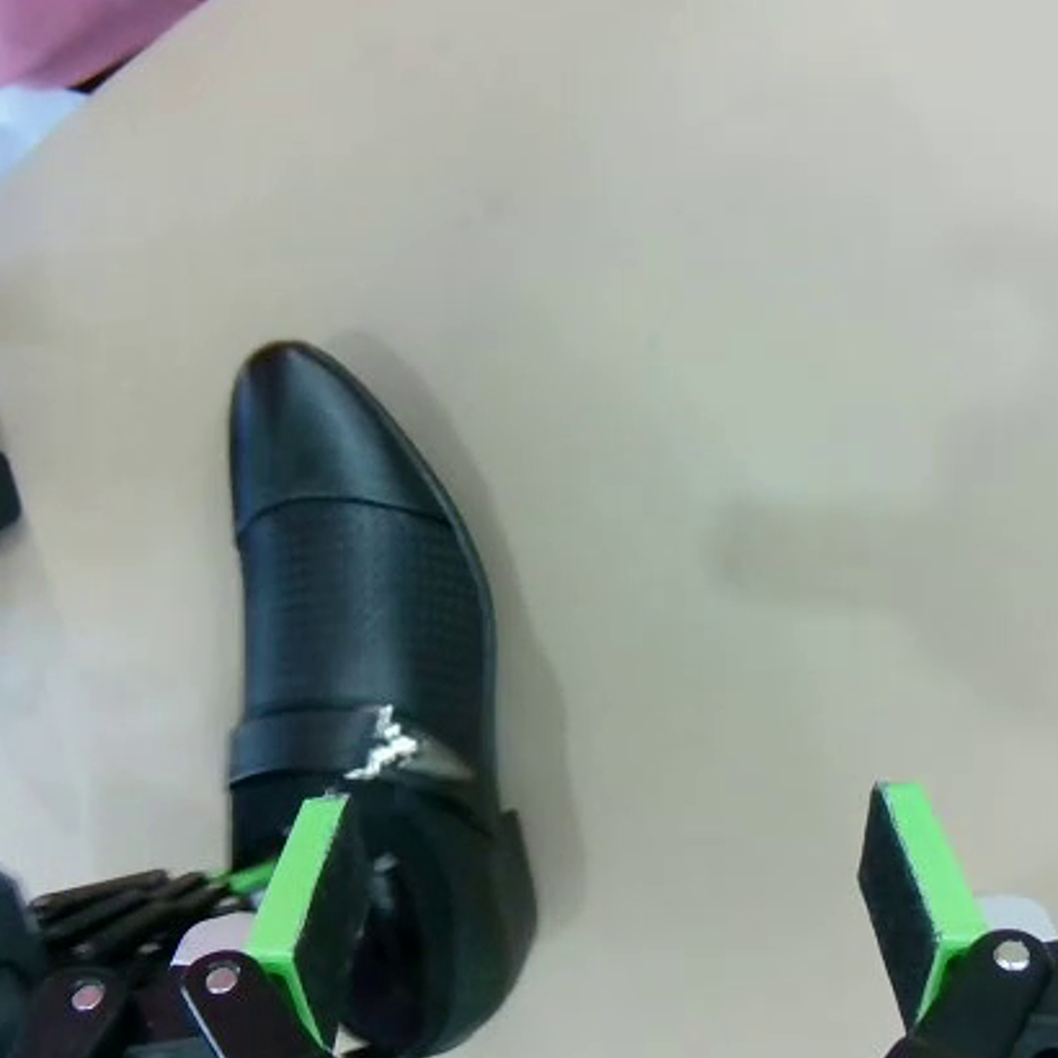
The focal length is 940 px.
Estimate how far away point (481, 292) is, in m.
0.365
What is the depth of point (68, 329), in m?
0.432
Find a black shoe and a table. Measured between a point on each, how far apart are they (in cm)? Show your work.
Black shoe: pixel (365, 685), depth ≈ 32.6 cm
Table: pixel (938, 372), depth ≈ 32.0 cm
Gap in the image plane ≈ 23.4 cm
Depth gap = 32.6 - 32.0 = 0.6 cm
Straight-line distance = √(gap in the image plane² + depth gap²) = √(23.4² + 0.6²) = 23.4 cm
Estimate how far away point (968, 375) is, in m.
0.317
